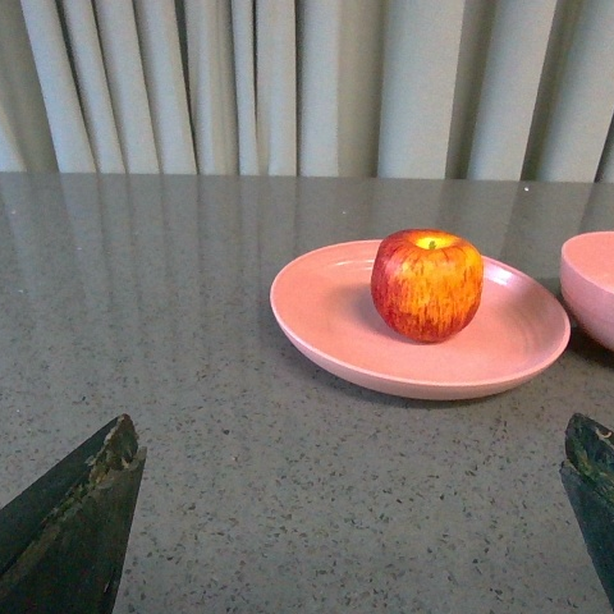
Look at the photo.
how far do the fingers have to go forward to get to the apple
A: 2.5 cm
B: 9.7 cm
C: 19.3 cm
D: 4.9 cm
C: 19.3 cm
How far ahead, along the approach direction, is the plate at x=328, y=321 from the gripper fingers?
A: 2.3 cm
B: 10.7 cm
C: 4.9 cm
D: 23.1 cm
D: 23.1 cm
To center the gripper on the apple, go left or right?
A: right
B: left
A: right
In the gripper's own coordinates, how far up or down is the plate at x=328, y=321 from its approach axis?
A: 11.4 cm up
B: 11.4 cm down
B: 11.4 cm down
